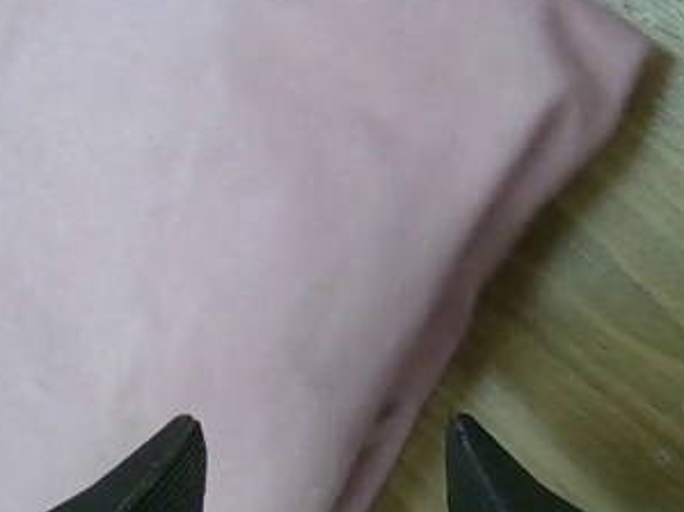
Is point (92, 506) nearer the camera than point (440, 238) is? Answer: Yes
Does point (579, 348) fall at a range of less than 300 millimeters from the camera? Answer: Yes
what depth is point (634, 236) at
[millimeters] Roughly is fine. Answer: 167
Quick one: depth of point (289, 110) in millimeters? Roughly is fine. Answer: 181
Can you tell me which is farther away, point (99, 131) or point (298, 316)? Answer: point (99, 131)
